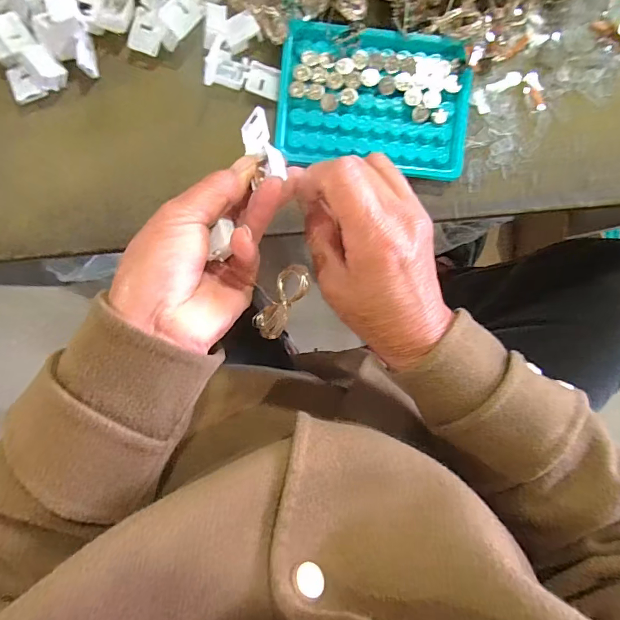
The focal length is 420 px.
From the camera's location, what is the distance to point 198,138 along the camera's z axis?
300mm

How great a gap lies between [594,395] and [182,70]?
17.69 inches

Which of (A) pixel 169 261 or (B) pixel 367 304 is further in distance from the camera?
(B) pixel 367 304

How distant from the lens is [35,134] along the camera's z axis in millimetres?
292

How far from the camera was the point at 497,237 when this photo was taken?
82.0cm

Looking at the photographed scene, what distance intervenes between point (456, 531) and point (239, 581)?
95 mm

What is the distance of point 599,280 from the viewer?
39.8cm

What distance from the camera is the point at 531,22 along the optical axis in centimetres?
29.3

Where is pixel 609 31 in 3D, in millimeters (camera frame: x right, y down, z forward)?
(212, -197, 296)

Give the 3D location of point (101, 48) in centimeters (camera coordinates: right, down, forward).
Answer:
(-14.4, -18.1, 28.9)

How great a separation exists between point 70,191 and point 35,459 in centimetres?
18.4

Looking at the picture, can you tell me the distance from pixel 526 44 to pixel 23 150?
1.188ft

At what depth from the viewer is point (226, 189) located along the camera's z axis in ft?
0.76

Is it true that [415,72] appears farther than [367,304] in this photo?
Yes

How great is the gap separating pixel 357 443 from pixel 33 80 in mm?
316

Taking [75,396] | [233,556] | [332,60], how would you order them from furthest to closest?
[332,60]
[75,396]
[233,556]

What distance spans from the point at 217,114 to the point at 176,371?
19.0 cm

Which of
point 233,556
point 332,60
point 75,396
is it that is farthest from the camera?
point 332,60

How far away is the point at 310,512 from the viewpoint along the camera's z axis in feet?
0.67

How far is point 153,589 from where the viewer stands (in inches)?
6.39

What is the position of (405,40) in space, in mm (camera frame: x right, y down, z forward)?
(65, -183, 284)

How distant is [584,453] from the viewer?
252 millimetres

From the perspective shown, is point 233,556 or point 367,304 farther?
point 367,304
